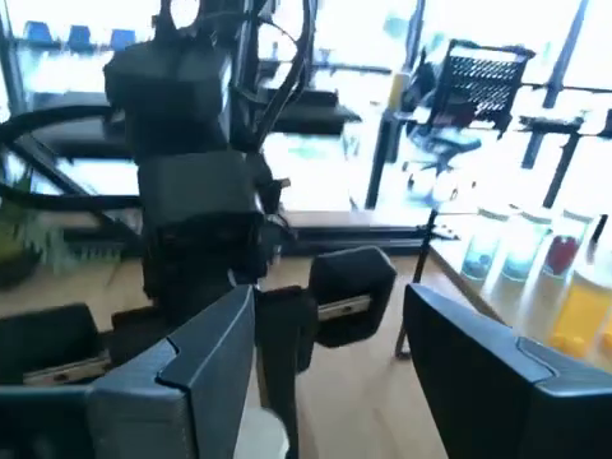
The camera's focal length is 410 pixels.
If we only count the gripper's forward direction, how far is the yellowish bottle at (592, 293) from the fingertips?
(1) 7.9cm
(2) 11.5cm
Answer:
(2) 11.5cm
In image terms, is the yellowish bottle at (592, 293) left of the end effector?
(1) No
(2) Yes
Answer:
(1) No
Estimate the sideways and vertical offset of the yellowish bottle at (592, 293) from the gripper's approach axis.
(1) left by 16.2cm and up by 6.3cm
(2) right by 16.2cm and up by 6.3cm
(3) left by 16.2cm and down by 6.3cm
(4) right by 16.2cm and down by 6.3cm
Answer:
(4) right by 16.2cm and down by 6.3cm
